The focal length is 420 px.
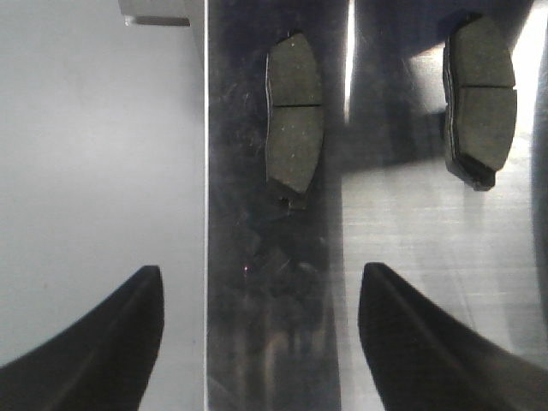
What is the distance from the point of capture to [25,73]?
3.611 feet

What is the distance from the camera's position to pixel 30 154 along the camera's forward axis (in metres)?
1.06

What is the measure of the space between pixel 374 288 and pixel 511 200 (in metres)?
0.20

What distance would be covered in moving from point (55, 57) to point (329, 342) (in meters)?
1.14

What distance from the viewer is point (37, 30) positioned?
44.47 inches

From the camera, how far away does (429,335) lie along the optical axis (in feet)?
0.27

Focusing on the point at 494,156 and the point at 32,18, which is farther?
the point at 32,18

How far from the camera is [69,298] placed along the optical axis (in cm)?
99.2

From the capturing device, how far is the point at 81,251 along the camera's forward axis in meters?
1.01

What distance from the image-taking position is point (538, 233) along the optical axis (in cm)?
25.5

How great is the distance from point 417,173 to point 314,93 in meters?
0.08

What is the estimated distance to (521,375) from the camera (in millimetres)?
68

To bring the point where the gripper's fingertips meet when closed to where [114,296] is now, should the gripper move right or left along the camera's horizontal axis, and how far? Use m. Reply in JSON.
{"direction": "left", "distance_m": 0.034}

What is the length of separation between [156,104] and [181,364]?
62.9 centimetres

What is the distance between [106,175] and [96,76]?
0.889ft

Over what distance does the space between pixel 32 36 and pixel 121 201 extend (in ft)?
1.70

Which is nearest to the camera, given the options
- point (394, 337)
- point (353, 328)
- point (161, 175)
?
point (394, 337)

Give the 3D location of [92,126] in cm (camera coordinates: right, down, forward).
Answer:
(-43.3, -15.5, 108.0)

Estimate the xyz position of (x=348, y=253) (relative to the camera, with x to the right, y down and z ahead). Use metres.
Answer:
(0.051, 0.040, 0.250)

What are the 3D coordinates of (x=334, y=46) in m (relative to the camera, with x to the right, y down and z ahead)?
(0.047, -0.092, 0.276)

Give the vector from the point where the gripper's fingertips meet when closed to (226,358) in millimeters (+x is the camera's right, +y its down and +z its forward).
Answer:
(-21, 66, 117)

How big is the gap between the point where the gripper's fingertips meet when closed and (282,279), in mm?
128

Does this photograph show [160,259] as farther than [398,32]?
Yes

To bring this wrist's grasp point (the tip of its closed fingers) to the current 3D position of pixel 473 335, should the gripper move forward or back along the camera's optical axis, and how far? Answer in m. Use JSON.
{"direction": "back", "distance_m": 0.039}

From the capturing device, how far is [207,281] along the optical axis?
24.7cm

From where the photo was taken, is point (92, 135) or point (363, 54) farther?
point (92, 135)

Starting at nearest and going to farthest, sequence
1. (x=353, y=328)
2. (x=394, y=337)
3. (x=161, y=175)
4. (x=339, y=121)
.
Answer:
(x=394, y=337) < (x=353, y=328) < (x=339, y=121) < (x=161, y=175)
